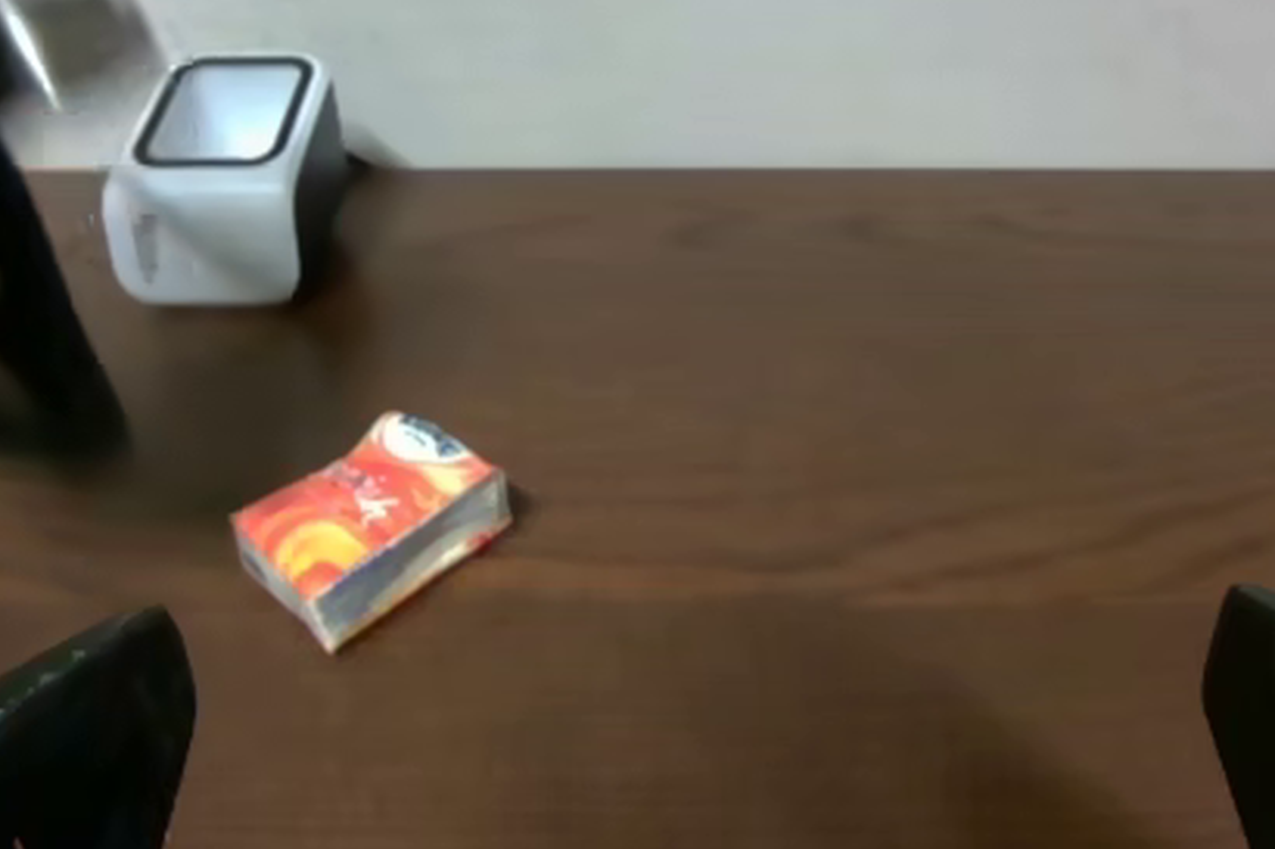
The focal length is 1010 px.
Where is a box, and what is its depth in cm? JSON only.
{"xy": [371, 530], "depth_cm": 30.2}
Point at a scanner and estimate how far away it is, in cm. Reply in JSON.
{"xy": [228, 175], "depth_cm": 44.0}
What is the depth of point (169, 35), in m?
0.564
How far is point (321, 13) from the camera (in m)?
0.557
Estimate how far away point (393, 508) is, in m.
0.308
